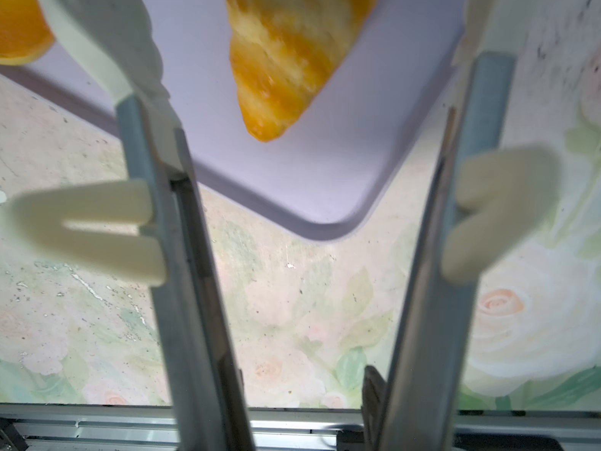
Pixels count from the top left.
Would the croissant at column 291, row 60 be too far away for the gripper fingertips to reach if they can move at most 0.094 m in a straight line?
Yes.

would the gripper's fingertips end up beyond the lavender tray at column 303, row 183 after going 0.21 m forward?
Yes.

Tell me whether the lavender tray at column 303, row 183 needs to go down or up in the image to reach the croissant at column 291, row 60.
Up.

